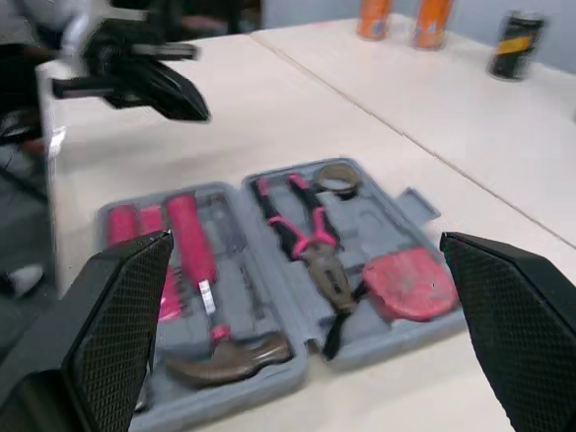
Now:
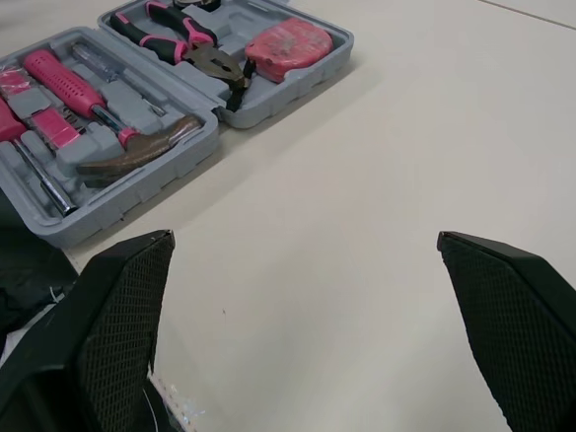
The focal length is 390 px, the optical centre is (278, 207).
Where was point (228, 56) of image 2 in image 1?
[343, 271]
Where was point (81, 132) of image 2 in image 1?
[182, 308]
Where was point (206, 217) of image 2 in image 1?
out of view
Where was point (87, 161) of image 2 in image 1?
[174, 352]
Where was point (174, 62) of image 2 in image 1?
[290, 258]
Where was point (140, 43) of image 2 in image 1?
[268, 222]
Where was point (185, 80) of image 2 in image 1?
[293, 288]
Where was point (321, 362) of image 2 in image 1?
out of view
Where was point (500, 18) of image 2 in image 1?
out of view
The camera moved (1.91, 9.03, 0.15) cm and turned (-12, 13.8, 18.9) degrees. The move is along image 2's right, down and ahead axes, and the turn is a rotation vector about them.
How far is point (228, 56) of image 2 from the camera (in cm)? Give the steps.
Same point in image 1: (343, 271)
Lens distortion: small
Without the rotation = (343, 271) rotated by (12, -13.8, -18.9) degrees = (253, 181)
Parallax in y = 181 − 56 = 125 px
Pixels from centre = 181 − 207 = -26 px
Depth = (focal length × move down − pixels from centre × move ahead) ÷ parallax = (390 × 9.03 − (-26) × 0.15) ÷ 125 = (3521.7 − (-3.9)) ÷ 125 = 3525.6 ÷ 125 = 28.2 cm
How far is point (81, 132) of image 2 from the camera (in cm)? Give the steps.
Same point in image 1: (182, 308)
Lens distortion: small
Without the rotation = (182, 308) rotated by (12, -13.8, -18.9) degrees = (109, 272)
Parallax in y = 272 − 132 = 140 px
Pixels from centre = 272 − 207 = 65 px
Depth = (focal length × move down − pixels from centre × move ahead) ÷ parallax = (390 × 9.03 − 65 × 0.15) ÷ 140 = (3521.7 − 9.75) ÷ 140 = 3511.95 ÷ 140 = 25.1 cm
